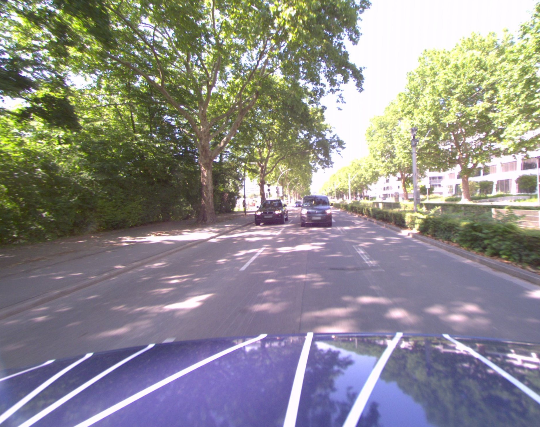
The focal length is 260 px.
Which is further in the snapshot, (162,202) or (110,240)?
(162,202)

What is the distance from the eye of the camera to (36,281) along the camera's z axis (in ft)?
22.4

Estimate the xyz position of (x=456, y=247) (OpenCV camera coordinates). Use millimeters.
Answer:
(5567, 1011, 7129)

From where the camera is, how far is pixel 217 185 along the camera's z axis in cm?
3007

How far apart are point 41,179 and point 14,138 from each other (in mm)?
2204

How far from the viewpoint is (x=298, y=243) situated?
10147 millimetres

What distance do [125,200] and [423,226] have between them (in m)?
15.4

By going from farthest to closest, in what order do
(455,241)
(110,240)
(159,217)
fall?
(159,217) → (110,240) → (455,241)

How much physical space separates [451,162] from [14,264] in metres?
47.9

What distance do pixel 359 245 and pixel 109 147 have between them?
49.9 feet

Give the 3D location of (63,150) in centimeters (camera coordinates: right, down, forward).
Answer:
(-890, -283, 1320)

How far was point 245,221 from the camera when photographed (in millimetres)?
21534

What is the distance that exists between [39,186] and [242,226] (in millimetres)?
9644

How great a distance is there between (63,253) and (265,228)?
9.24 metres

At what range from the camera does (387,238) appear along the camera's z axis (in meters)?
10.5

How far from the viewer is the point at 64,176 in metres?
14.6

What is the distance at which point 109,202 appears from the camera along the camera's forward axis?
1504 cm

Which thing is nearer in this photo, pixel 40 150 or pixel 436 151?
pixel 40 150

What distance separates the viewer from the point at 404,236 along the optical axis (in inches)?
418

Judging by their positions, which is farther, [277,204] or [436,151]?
[436,151]

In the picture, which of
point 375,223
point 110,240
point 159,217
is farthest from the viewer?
point 159,217

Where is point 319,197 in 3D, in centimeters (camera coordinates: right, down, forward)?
(327, -99, 1638)

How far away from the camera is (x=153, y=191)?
18551 millimetres
